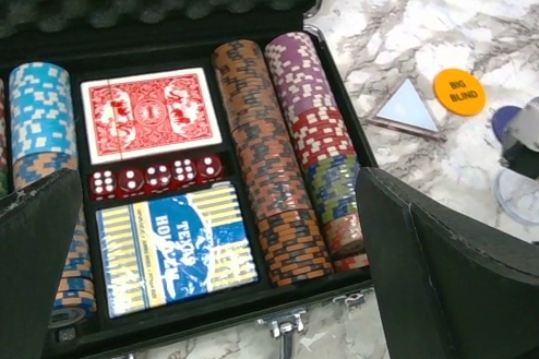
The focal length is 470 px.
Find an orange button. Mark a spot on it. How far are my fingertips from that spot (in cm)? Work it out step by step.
Where the fingertips would meet: at (220, 179), depth: about 14.9 cm
Orange button: at (458, 88), depth: about 42.5 cm
Forward = object depth - fingertip depth = 42.5 - 14.9 = 27.6 cm
Right of the fingertips: about 20.2 cm
Down from the fingertips: about -4.6 cm
Distance = sqrt(forward^2 + right^2 + down^2) = sqrt(27.6^2 + 20.2^2 + (-4.6)^2) = 34.5 cm
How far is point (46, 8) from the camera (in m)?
0.324
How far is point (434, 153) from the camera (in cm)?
39.2
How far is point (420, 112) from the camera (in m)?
0.402
